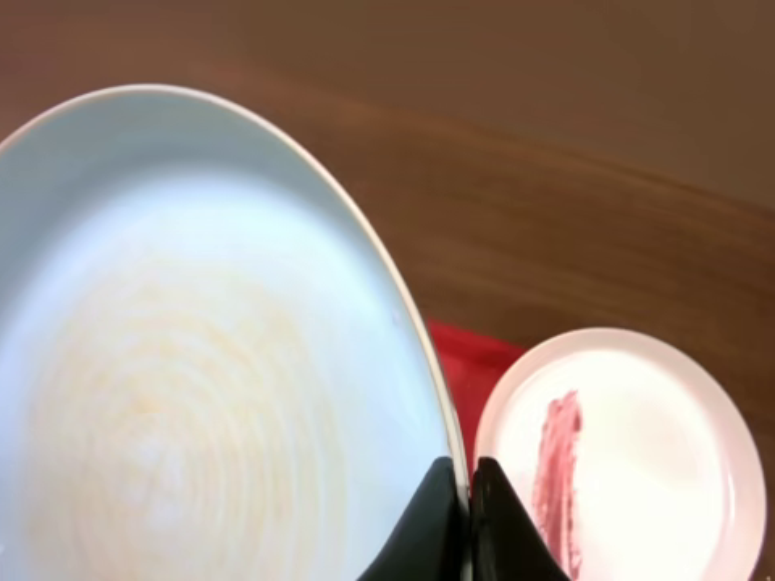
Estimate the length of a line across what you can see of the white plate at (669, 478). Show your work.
Actual size ≈ 17.8 cm
Opposite edges: (478, 455), (756, 455)
Size in the image = 756 - 478 = 278 px
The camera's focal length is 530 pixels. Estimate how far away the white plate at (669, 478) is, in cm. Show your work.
Depth = focal length × actual size / size in the image = 530 × 17.8 / 278 = 33.9 cm
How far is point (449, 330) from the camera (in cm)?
37.9
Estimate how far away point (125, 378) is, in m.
0.139
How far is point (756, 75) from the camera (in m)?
0.408
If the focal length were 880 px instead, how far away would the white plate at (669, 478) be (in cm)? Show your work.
Depth = focal length × actual size / size in the image = 880 × 17.8 / 278 = 56.3 cm
